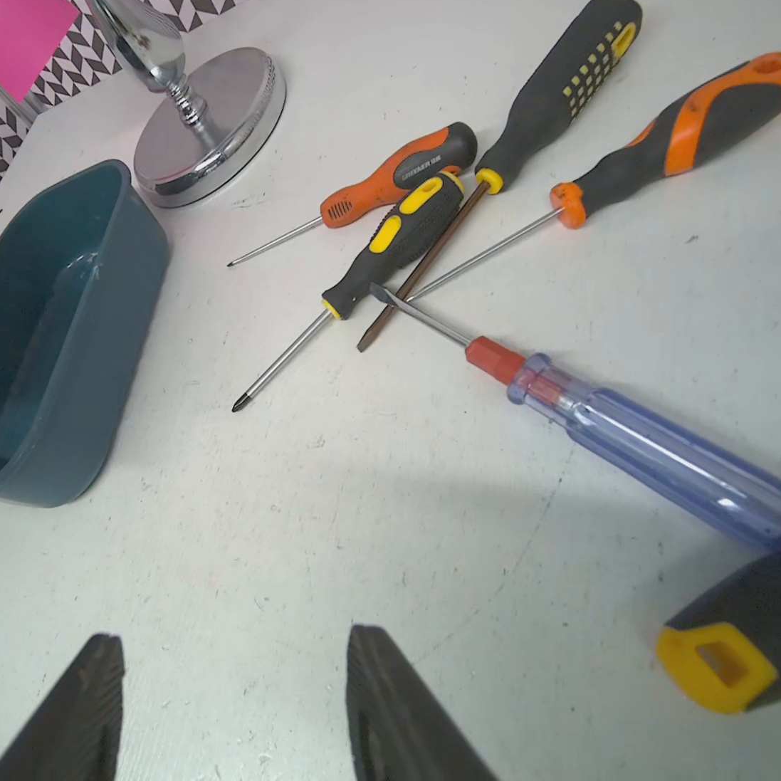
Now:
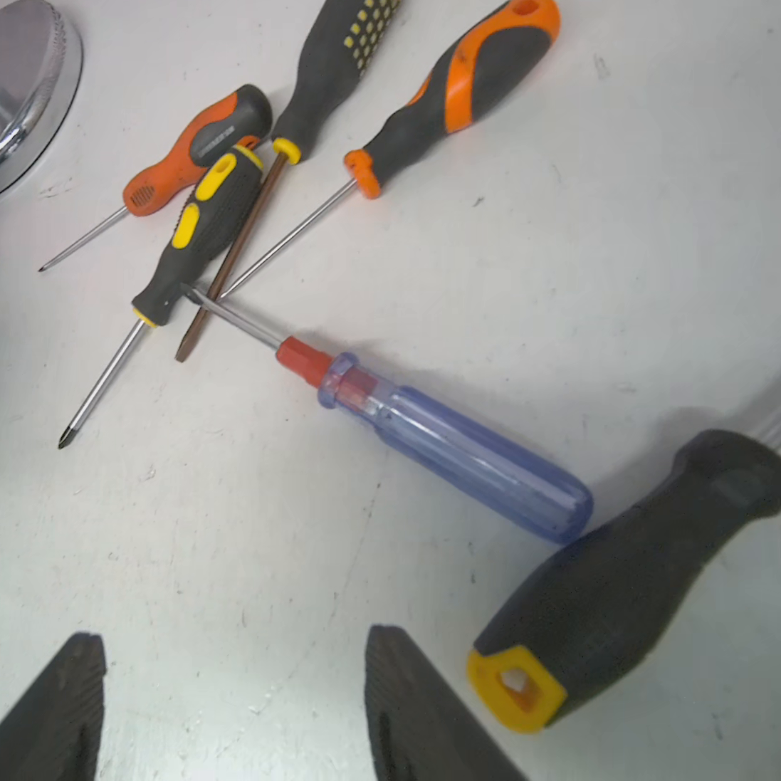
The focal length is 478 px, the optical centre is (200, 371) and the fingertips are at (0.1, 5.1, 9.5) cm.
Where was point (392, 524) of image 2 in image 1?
[573, 516]
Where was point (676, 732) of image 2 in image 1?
out of view
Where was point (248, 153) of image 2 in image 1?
[454, 178]
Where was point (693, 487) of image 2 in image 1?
out of view
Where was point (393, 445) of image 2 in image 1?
[583, 443]
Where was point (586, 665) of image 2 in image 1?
out of view
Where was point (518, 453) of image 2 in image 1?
[730, 460]
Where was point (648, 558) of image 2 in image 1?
out of view
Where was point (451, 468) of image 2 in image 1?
[650, 466]
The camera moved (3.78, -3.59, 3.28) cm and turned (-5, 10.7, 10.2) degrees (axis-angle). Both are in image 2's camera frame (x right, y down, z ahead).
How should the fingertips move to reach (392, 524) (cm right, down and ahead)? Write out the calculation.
Match in image 1: (573, 516)
Lens distortion: small
With the camera's turn undone = (573, 516) rotated by (5, -10.7, -10.2) degrees = (455, 406)
Parallax in y = 406 - 524 = -118 px
Pixels from centre = 406 - 371 = 35 px
Depth = (focal length * move down - pixels from centre * move ahead) / parallax = (478 * (-3.59) - 35 * 3.28) / (-118) = (-1716.02 - 114.8) / (-118) = -1830.82 / (-118) = 15.5 cm
Right of the camera ≈ 6.2 cm
Down from the camera ≈ 4.6 cm
From the fingertips = (right, down, depth) - fingertips = (6.2, 4.6, 15.5) - (0.1, 5.1, 9.5) = (6.1, -0.5, 6.0) cm
Would the fingertips close on that exact spot? no
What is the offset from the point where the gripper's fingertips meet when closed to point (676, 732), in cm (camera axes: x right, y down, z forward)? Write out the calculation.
Match in image 1: out of view, so can't triangulate
Depth ≈ 11.2 cm
Right of the camera ≈ 11.2 cm
Down from the camera ≈ 8.0 cm
From the fingertips = (right, down, depth) - fingertips = (11.2, 8.0, 11.2) - (0.1, 5.1, 9.5) = (11.1, 2.9, 1.7) cm
Would the fingertips close on that exact spot? no
